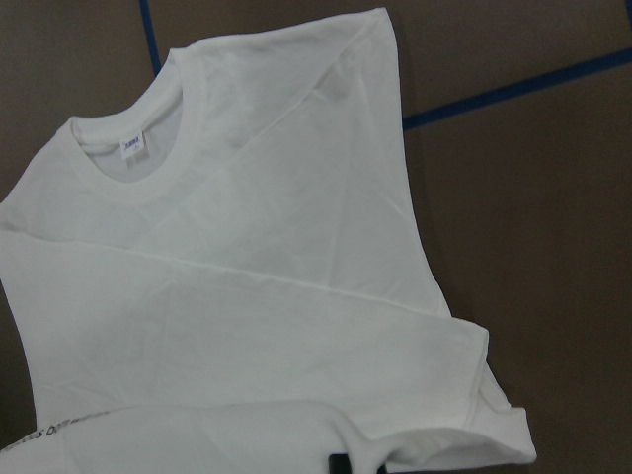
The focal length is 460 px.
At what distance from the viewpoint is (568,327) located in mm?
334

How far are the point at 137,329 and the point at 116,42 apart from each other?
296 mm

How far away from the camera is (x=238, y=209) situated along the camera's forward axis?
424 mm

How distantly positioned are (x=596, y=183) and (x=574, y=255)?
0.176ft

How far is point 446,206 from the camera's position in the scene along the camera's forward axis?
0.36 m

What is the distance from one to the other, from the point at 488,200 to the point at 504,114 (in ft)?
0.22

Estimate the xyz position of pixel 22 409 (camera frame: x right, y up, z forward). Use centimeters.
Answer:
(-35.1, -20.7, 54.1)

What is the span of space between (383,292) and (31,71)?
46.6 centimetres

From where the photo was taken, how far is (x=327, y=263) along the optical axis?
0.39 m

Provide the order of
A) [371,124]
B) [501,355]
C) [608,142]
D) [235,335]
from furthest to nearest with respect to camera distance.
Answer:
[235,335] > [371,124] > [501,355] > [608,142]

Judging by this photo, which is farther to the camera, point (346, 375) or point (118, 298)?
point (118, 298)

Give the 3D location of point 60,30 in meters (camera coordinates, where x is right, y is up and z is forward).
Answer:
(-0.280, 0.224, 0.496)

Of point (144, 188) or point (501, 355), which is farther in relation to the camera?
point (144, 188)

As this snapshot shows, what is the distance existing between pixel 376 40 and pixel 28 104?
40.5cm

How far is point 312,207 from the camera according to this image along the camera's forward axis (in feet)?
1.31

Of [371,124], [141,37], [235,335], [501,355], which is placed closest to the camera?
[501,355]

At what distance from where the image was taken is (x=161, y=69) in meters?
0.45

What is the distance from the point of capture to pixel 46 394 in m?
0.52

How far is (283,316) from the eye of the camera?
0.41 meters

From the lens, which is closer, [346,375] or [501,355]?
[501,355]

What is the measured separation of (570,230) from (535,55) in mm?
131

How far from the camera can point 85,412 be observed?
500 mm

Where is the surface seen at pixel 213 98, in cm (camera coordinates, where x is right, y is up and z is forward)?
(-9.7, 12.9, 43.0)
